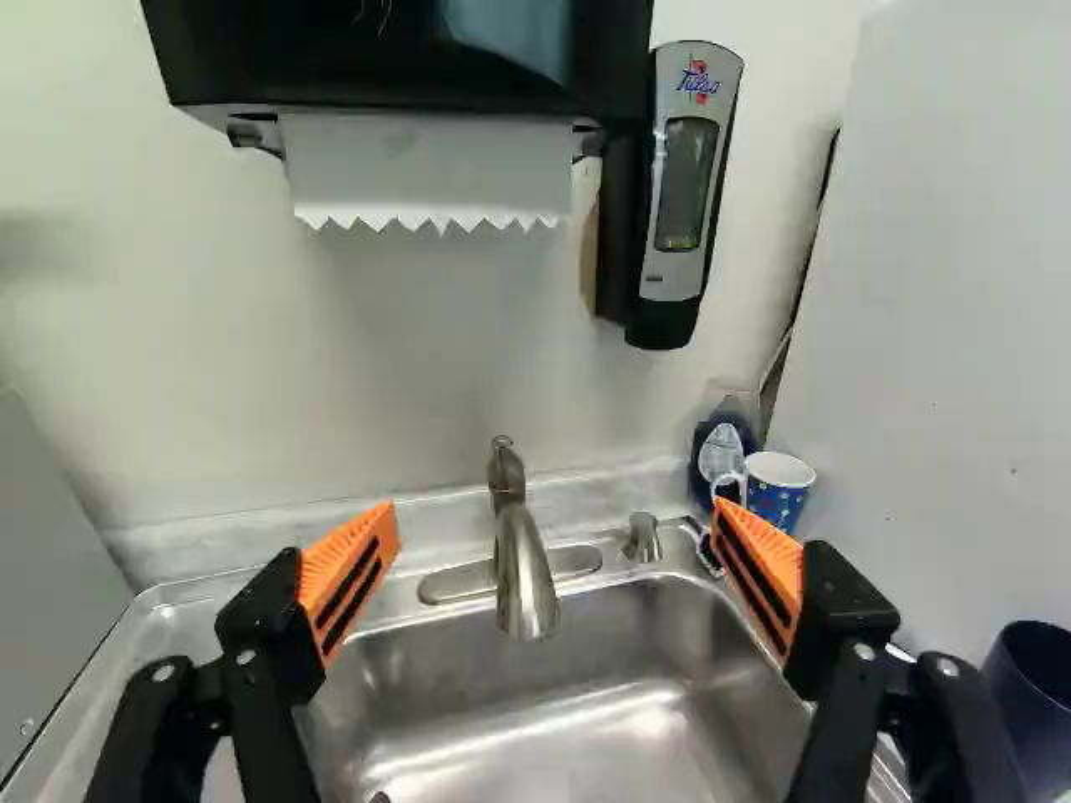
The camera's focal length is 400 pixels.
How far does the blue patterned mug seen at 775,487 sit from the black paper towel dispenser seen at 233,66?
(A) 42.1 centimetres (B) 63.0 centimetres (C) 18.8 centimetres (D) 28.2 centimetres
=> B
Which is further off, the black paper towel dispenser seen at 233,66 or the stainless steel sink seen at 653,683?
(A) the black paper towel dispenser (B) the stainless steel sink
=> B
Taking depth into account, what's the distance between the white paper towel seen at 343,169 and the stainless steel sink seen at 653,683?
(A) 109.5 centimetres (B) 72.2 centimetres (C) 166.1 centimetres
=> B
